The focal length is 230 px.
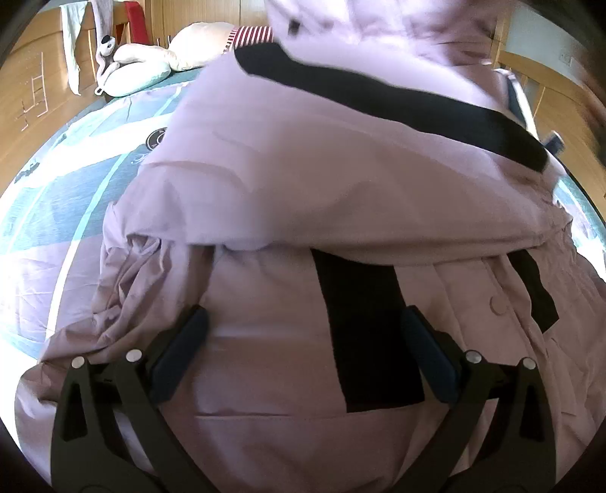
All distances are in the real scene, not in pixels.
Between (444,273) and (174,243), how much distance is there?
159 millimetres

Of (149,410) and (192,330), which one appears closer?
(149,410)

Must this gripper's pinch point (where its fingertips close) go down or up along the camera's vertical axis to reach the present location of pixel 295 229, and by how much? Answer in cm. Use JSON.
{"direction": "up", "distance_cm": 4.1}

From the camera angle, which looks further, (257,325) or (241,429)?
(257,325)

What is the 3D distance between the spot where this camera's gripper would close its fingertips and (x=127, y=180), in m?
0.225

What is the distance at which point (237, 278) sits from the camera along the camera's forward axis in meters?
0.113

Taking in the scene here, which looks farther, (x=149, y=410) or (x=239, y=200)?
(x=239, y=200)

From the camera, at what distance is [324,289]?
0.369 feet

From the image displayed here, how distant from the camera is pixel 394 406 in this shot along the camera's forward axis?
3.05 inches

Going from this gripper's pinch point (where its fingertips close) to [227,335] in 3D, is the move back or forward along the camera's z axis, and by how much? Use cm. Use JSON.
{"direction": "back", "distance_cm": 3.6}

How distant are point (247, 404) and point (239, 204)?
8.9 cm

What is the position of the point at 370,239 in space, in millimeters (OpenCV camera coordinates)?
(35, -2, 117)

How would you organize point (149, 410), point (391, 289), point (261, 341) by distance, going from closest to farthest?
point (149, 410)
point (261, 341)
point (391, 289)

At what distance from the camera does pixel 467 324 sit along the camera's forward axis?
4.03 inches

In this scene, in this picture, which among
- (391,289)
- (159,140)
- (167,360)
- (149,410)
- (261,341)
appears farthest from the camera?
(159,140)

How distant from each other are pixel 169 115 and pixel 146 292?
1.149 ft

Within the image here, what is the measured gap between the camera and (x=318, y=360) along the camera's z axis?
9.0 centimetres

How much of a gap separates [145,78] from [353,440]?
88.2 cm

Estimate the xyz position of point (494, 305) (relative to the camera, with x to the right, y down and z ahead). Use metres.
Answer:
(0.124, 0.040, 0.109)

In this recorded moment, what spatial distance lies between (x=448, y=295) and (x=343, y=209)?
3.19 inches

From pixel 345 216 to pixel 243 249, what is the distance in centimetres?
5.5

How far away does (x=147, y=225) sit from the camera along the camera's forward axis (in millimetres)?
100

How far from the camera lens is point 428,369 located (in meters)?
0.073

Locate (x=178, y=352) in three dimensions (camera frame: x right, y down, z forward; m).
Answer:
(-0.047, 0.041, 0.072)

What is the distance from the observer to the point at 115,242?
99 millimetres

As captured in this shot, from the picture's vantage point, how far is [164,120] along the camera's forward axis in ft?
0.956

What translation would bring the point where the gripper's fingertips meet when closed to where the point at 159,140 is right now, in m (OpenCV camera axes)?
(-0.191, -0.172, 0.115)
